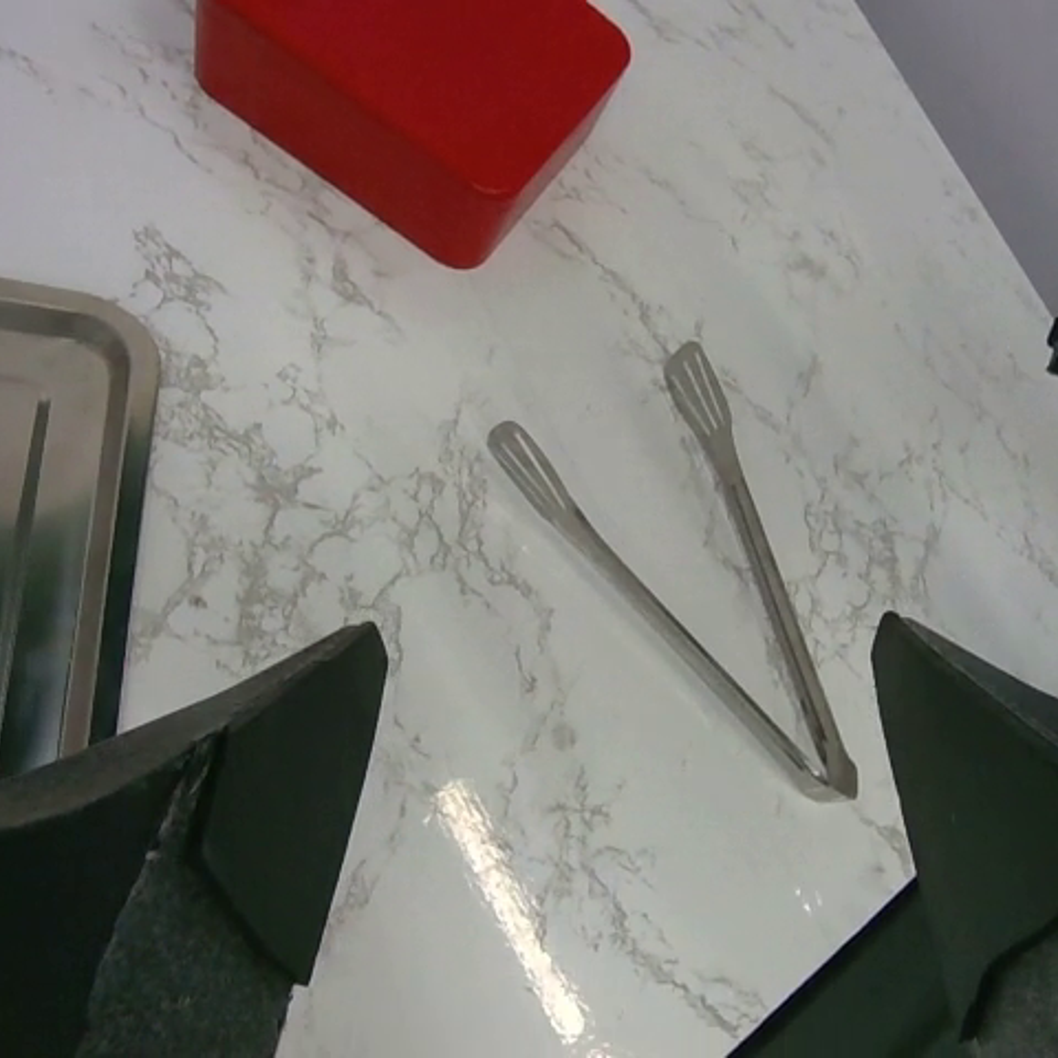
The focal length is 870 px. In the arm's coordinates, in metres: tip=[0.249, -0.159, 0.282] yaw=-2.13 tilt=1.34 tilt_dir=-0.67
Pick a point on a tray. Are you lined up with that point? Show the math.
Tray: at (36, 375)
Spot straight below the gripper: (367, 816)
Error right in the image ≈ -0.165 m
Error up in the image ≈ 0.173 m
Image right, in the arm's axes = (cos(yaw), sin(yaw)) = (cos(-2.13), sin(-2.13)) = (-0.531, -0.848)
Image up, in the arm's axes = (-sin(yaw), cos(yaw)) = (0.848, -0.531)
Move = error right * image right + error up * image up = -0.165 * (-0.531, -0.848) + 0.173 * (0.848, -0.531) = (0.234, 0.048) m
Target = tip + move = (0.249, -0.159) + (0.234, 0.048) = (0.483, -0.111) m
Distance to move = sqrt(0.234^2 + 0.048^2) = 0.239 m
Lined up (within 0.02 m)? 0.239 >= 0.02, so no
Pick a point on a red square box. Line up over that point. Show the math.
Red square box: at (437, 109)
Spot straight below the gripper: (367, 816)
Error right in the image ≈ -0.021 m (as if seen from straight overhead; perspective puts the point's pixel right of the landing spot)
Error up in the image ≈ 0.335 m
Image right, in the arm's axes = (cos(yaw), sin(yaw)) = (cos(-2.13), sin(-2.13)) = (-0.531, -0.848)
Image up, in the arm's axes = (-sin(yaw), cos(yaw)) = (0.848, -0.531)
Move = error right * image right + error up * image up = -0.021 * (-0.531, -0.848) + 0.335 * (0.848, -0.531) = (0.295, -0.160) m
Target = tip + move = (0.249, -0.159) + (0.295, -0.160) = (0.544, -0.319) m
Distance to move = sqrt(0.295^2 + (-0.160)^2) = 0.336 m
Lined up before moving (within 0.02 m)? 0.336 >= 0.02, so no
